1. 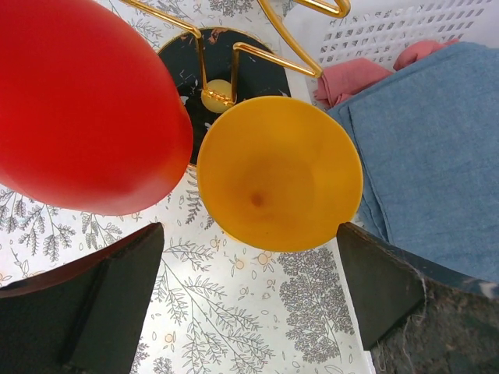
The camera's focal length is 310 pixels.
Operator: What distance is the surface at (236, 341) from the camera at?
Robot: The depth is 11.7 inches.
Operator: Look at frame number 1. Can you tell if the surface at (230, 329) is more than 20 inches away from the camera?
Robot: no
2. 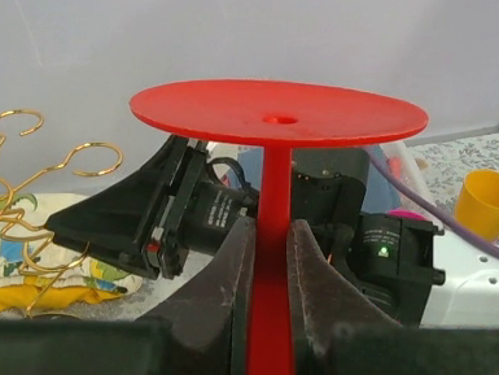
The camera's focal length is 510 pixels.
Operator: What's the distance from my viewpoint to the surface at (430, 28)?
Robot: Around 35.1 inches.
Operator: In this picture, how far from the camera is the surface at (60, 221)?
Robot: About 15.1 inches from the camera.
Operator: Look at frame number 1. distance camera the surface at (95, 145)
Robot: 3.7 inches, roughly.
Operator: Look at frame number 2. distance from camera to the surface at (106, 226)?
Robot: About 14.8 inches.
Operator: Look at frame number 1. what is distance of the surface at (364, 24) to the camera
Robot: About 10.3 inches from the camera.
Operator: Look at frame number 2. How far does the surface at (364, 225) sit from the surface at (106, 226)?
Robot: ~7.5 inches
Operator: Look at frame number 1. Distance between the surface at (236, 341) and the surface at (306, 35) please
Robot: I get 11.2 inches.
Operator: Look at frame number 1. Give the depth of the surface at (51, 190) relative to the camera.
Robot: I'd say 4.0 inches.
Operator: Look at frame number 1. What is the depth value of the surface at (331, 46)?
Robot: The surface at (331, 46) sits about 10.8 inches away.
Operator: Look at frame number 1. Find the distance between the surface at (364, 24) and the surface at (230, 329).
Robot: roughly 12.1 inches
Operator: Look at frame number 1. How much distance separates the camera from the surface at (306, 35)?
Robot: Somewhere near 9.7 inches.
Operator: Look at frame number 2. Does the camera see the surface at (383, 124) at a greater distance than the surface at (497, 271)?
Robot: no
